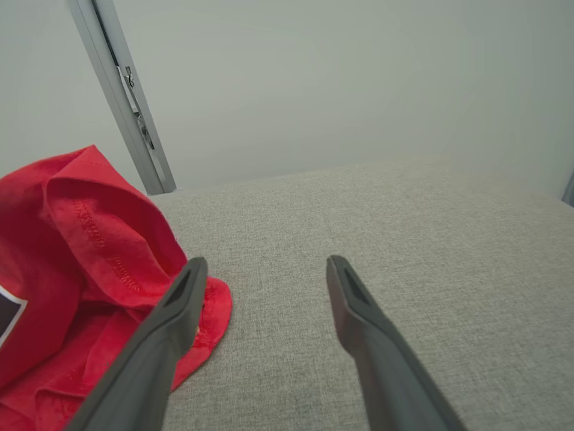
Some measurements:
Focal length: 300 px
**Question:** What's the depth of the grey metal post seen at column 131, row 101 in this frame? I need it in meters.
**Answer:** 0.593

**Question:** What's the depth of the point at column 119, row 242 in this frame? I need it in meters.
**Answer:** 0.152

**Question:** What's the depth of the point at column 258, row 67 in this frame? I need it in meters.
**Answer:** 0.581

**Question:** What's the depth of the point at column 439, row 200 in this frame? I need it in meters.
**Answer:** 0.302

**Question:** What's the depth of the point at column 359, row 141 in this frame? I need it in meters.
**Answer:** 0.670

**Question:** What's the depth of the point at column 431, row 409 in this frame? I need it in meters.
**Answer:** 0.056

